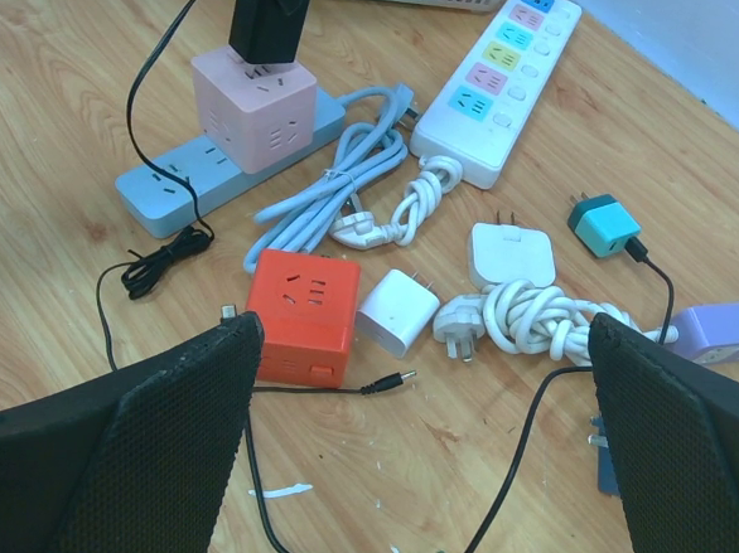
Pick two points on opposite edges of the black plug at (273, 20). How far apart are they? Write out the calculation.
Actual size: about 4.0 cm
Edges: (234, 14), (302, 26)
Size in the image = sqrt((302 - 234)^2 + (26 - 14)^2) = 69 px
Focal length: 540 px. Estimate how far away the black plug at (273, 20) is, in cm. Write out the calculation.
Distance from the camera = focal length * actual size / size in the image = 540 * 4.0 / 69 = 31.3 cm
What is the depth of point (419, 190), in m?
0.411
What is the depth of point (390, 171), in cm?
44.8
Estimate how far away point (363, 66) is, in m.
0.512
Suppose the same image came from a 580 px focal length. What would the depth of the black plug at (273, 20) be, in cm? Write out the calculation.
Distance from the camera = focal length * actual size / size in the image = 580 * 4.0 / 69 = 33.6 cm
